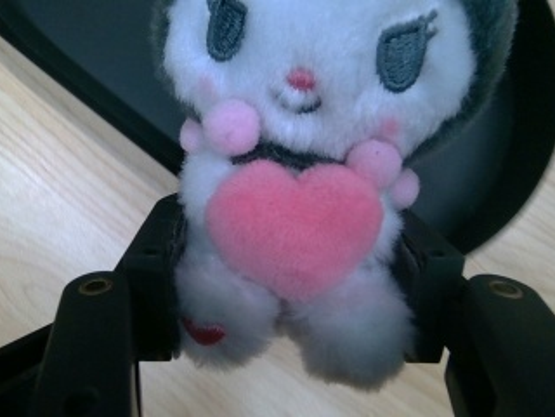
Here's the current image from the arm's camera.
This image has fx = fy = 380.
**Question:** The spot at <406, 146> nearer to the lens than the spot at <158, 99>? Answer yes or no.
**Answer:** yes

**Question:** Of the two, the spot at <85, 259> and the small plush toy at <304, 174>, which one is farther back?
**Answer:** spot at <85, 259>

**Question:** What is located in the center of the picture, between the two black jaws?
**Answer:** A plush toy holding a pink heart

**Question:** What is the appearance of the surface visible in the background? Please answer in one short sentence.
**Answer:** It is a light surface with a wood-grain pattern.

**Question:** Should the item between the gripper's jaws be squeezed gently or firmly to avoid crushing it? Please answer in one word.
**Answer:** Gently

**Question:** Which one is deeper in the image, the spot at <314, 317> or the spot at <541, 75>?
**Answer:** spot at <541, 75>

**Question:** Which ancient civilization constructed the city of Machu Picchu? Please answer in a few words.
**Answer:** The Inca civilization

